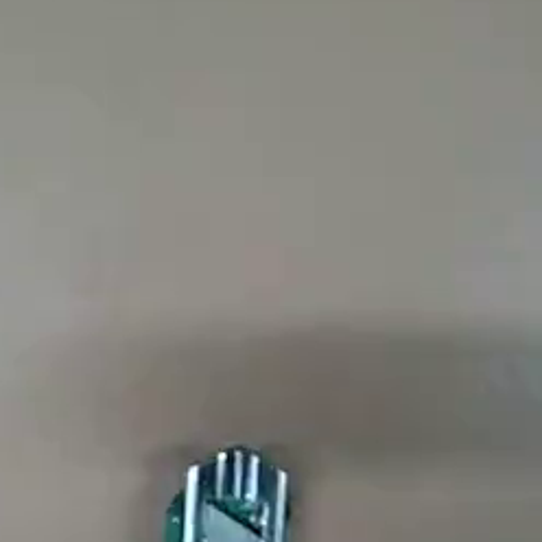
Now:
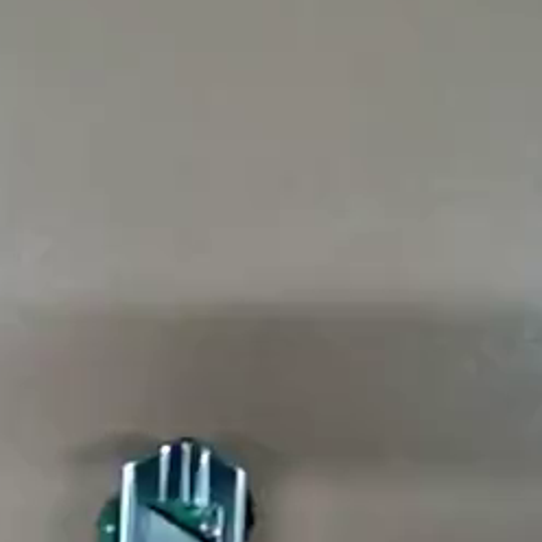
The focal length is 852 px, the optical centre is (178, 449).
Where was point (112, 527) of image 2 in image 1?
[178, 518]
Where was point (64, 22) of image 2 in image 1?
[138, 107]
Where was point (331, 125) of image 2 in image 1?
[352, 189]
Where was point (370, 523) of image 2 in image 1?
[384, 511]
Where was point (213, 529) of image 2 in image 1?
[260, 520]
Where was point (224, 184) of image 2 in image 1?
[266, 236]
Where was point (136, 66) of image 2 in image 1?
[195, 142]
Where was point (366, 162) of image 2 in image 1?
[381, 218]
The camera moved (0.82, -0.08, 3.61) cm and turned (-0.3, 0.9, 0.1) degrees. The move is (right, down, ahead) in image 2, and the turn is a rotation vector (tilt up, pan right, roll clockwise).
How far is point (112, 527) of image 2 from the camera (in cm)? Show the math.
Same point in image 1: (178, 518)
Lens distortion: small
With the camera's turn undone = (178, 518) rotated by (0.3, -0.9, -0.1) degrees = (165, 514)
Parallax in x = 165 - 112 = 53 px
Pixels from centre = 165 - 178 = -13 px
Depth = (focal length * move right - pixels from centre * move ahead) / parallax = (852 * 0.82 - (-13) * 3.61) / 53 = (698.64 - (-46.93)) / 53 = 745.57 / 53 = 14.1 cm
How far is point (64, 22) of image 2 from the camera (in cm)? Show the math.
Same point in image 1: (138, 107)
Lens distortion: small
With the camera's turn undone = (138, 107) rotated by (0.3, -0.9, -0.1) degrees = (124, 102)
Parallax in y = 102 - 22 = 80 px
Pixels from centre = 102 - 449 = -347 px
Depth = (focal length * move down - pixels from centre * move ahead) / parallax = (852 * (-0.08) - (-347) * 3.61) / 80 = (-68.16 - (-1252.67)) / 80 = 1184.51 / 80 = 14.8 cm
